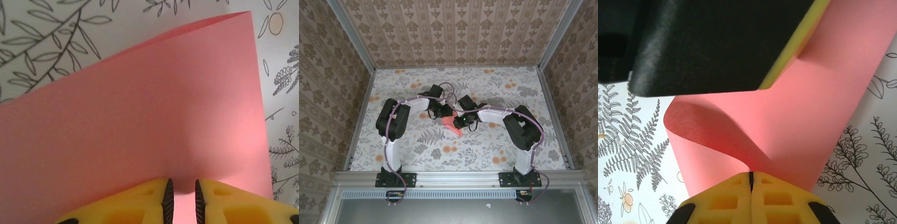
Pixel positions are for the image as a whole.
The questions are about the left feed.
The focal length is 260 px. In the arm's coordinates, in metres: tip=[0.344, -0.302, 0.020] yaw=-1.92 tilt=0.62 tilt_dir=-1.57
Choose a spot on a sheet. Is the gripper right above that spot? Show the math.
Sheet: pixel (131, 109)
Going straight down, the gripper lands at: (182, 188)
Gap right in the picture ≈ -0.019 m
Gap up in the picture ≈ 0.035 m
Picture right, in the arm's axes = (cos(yaw), sin(yaw)) = (cos(-1.92), sin(-1.92)) = (-0.342, -0.940)
Picture up, in the arm's axes = (-sin(yaw), cos(yaw)) = (0.940, -0.342)
Move = gap right · picture right + gap up · picture up = -0.019 · (-0.342, -0.940) + 0.035 · (0.940, -0.342) = (0.039, 0.006) m
Target = tip + move = (0.344, -0.302) + (0.039, 0.006) = (0.383, -0.296) m
Distance to move = √(0.039² + 0.006²) = 0.039 m
Lined up (within 0.02 m)? 0.039 ≥ 0.02, so no
